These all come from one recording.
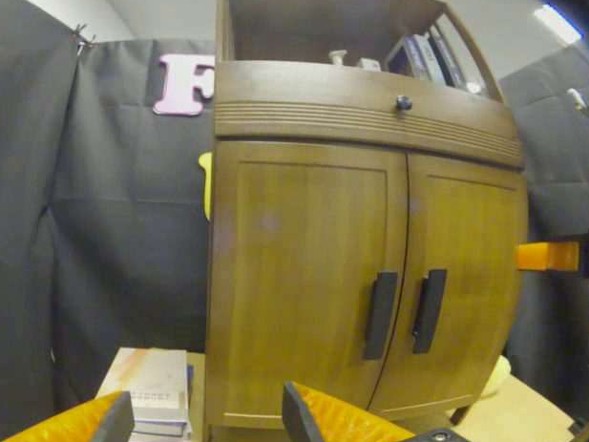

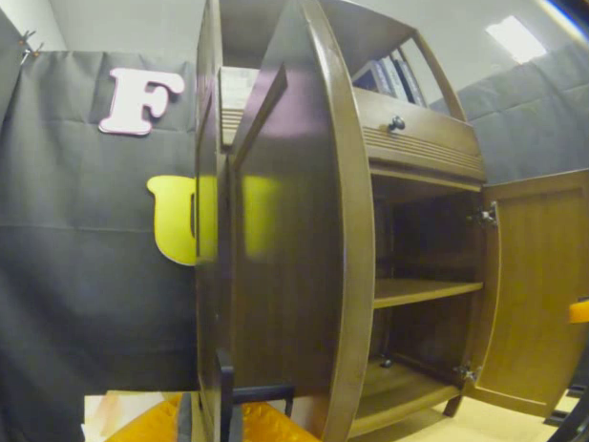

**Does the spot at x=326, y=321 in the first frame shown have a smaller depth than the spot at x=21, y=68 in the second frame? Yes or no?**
yes

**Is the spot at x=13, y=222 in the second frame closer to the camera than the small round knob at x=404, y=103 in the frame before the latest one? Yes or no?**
no

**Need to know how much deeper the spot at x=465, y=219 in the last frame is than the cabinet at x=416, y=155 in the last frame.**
8.0 inches

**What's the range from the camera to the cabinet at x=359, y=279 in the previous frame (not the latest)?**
17.2 inches

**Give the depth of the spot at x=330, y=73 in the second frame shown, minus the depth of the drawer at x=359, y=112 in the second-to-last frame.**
-11.7 inches

